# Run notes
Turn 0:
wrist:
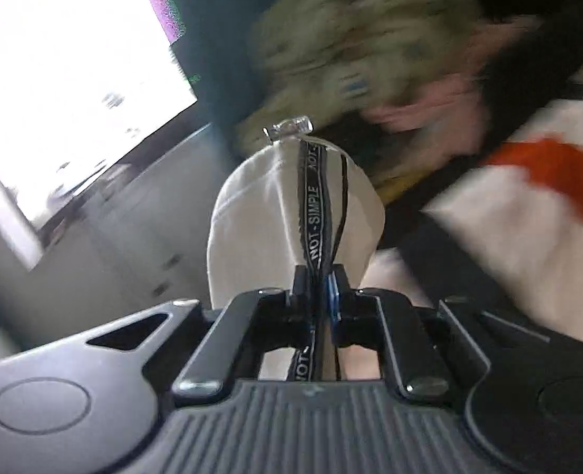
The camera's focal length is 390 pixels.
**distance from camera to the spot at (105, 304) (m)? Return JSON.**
{"answer_m": 1.67}

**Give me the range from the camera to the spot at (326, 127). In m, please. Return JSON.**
{"answer_m": 1.16}

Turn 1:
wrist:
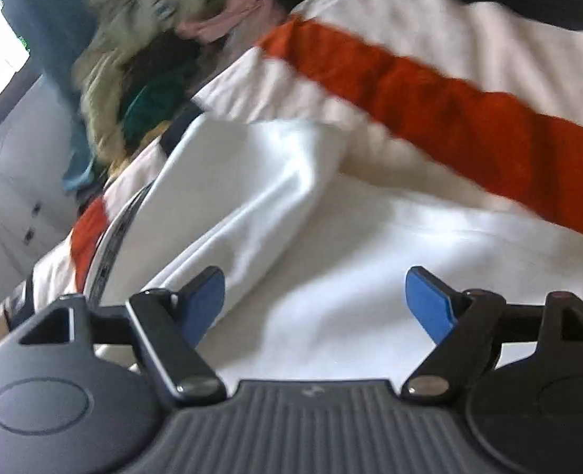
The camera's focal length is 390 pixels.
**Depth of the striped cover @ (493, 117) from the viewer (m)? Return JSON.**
{"answer_m": 0.28}

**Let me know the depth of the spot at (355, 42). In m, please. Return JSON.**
{"answer_m": 0.43}

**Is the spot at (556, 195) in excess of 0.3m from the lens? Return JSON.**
{"answer": false}

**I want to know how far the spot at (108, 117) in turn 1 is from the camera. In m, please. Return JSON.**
{"answer_m": 1.10}

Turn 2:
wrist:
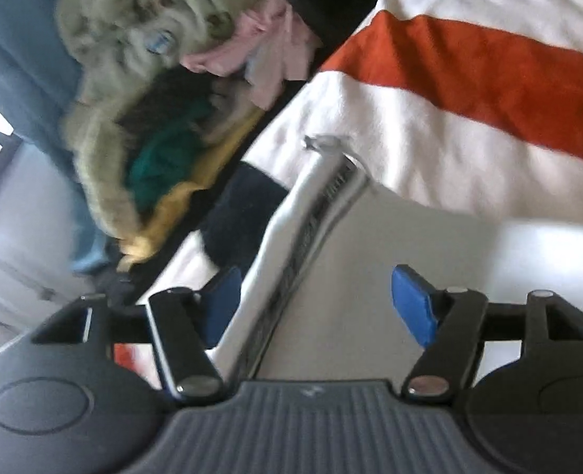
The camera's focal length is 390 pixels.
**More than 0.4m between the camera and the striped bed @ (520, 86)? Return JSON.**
{"answer": false}

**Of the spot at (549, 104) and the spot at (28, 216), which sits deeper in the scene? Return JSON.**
{"answer": "spot at (28, 216)"}

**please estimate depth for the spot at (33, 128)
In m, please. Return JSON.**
{"answer_m": 1.06}

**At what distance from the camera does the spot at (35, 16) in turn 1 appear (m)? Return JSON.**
{"answer_m": 1.08}

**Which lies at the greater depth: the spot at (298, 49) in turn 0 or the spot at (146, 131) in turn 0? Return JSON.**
{"answer": "spot at (146, 131) in turn 0"}

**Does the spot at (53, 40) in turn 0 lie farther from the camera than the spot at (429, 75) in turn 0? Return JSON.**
{"answer": true}

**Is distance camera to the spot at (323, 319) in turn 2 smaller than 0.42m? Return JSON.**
{"answer": true}

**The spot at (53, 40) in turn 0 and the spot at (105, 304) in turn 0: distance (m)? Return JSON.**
{"answer_m": 1.25}

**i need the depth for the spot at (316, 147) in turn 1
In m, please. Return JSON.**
{"answer_m": 0.32}

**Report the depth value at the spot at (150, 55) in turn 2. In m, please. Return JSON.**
{"answer_m": 0.92}

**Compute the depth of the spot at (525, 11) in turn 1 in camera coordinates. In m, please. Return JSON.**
{"answer_m": 0.30}

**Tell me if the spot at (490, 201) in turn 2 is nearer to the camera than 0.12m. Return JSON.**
{"answer": false}

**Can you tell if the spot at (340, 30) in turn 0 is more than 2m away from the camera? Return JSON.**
{"answer": false}

